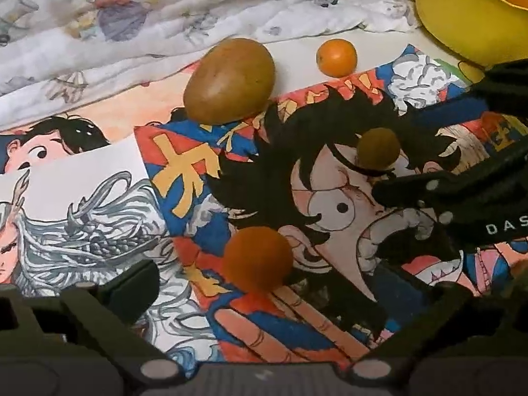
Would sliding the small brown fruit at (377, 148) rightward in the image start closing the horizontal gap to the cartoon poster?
no

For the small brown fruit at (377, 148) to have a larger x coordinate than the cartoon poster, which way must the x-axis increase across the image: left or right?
right

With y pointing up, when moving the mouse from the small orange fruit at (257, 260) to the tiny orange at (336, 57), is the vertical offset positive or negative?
positive

